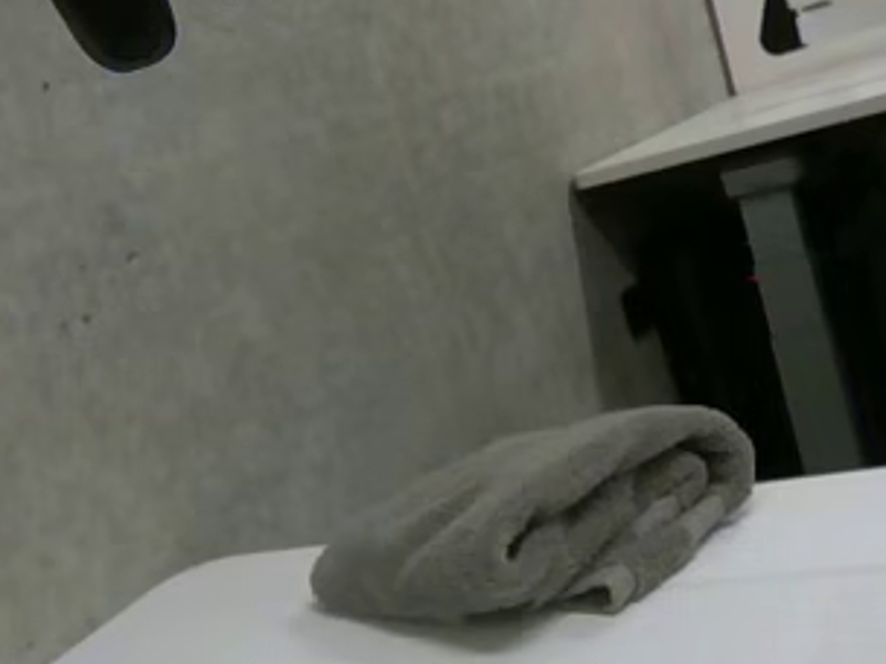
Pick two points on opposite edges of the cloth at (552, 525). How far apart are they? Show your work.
True size ≈ 27.7 cm
Endpoints: (311, 580), (749, 481)
Size in the image = √((749 - 311)² + (580 - 481)²) = 449 px
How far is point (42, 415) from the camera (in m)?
0.81
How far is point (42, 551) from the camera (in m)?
0.79
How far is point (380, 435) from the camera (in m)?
1.19
